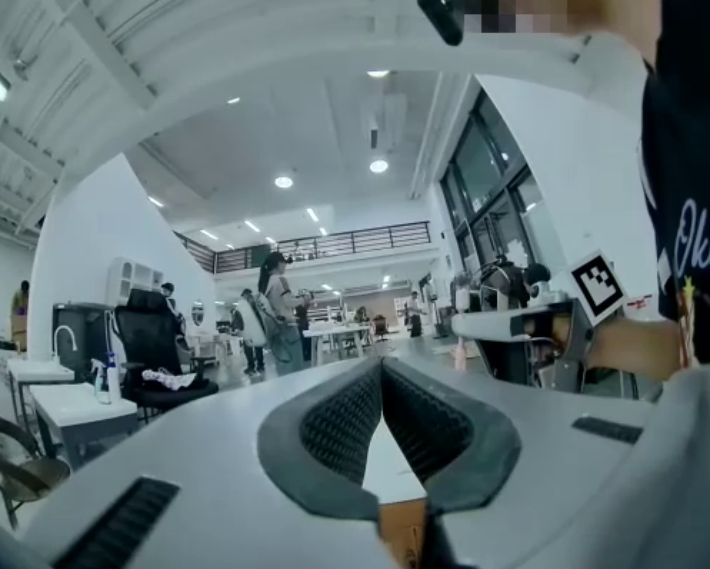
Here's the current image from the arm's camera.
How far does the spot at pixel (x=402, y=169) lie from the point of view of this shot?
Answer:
6.19 m
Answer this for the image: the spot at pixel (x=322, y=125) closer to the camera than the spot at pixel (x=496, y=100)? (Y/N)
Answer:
N
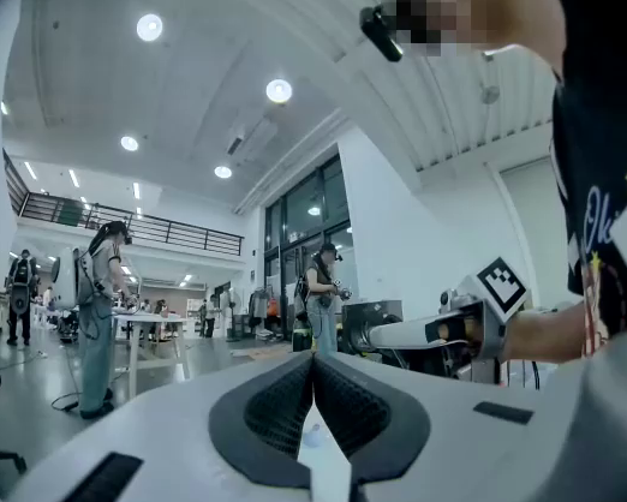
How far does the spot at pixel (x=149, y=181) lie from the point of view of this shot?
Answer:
4.49 m
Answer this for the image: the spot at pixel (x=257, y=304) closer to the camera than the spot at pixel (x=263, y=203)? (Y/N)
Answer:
Y
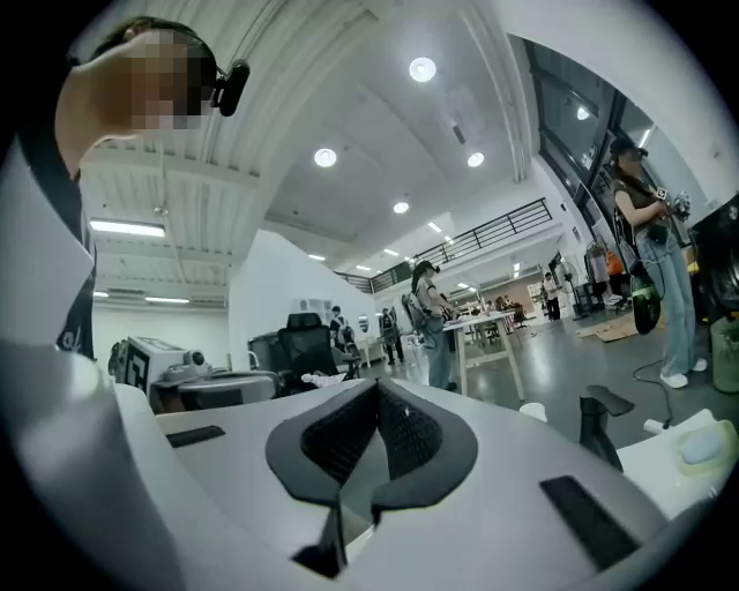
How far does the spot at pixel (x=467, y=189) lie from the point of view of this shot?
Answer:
5.53 m
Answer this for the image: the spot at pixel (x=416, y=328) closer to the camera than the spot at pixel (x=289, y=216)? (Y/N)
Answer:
Y
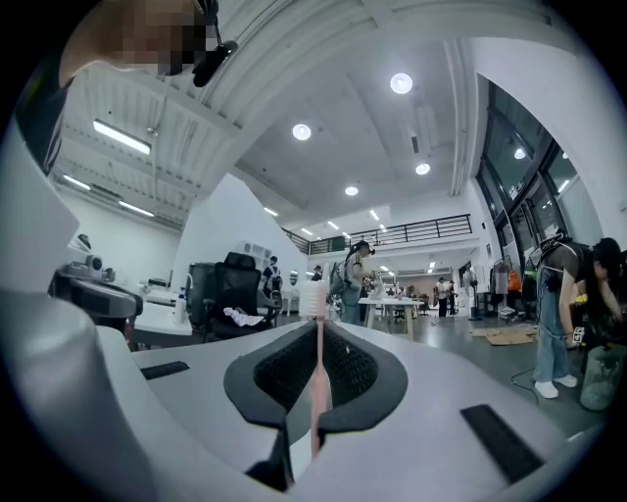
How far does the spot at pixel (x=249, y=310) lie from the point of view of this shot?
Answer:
1.37 m
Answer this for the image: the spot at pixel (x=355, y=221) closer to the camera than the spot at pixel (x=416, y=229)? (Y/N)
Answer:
N
